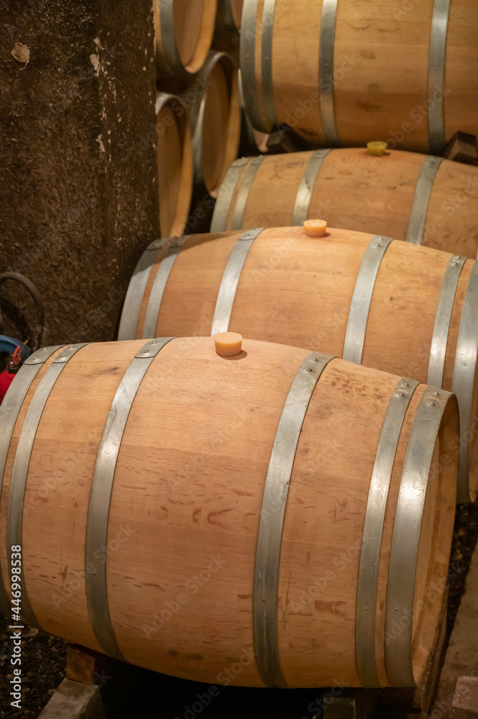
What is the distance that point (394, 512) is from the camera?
175 cm

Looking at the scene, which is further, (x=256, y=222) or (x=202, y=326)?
(x=256, y=222)

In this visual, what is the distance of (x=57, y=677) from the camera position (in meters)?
2.56

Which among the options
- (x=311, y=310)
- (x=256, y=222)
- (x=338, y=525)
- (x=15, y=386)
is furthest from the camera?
(x=256, y=222)

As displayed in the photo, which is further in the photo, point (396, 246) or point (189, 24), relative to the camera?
point (189, 24)

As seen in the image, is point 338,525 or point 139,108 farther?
point 139,108

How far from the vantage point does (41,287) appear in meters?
2.81

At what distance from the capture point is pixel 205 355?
6.86 feet

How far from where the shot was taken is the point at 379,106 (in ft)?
12.2

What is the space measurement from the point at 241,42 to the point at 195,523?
2976mm

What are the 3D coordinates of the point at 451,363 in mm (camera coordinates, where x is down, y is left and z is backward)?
(13, -703, -2438)

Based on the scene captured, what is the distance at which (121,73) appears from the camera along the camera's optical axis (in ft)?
8.53

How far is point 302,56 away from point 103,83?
5.13 ft

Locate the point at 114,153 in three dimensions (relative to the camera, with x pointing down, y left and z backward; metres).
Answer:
(-0.74, 0.44, -2.63)

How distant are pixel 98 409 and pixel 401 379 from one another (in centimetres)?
85

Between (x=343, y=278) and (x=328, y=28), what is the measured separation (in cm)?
168

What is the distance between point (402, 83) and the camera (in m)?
3.60

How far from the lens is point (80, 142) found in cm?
255

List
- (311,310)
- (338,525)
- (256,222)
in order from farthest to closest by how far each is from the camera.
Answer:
(256,222) → (311,310) → (338,525)

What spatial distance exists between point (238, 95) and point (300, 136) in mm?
1186

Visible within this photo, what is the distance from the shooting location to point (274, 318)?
253 cm

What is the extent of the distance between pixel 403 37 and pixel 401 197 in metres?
0.81

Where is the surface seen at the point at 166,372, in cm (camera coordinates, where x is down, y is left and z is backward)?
(3, 20, -203)
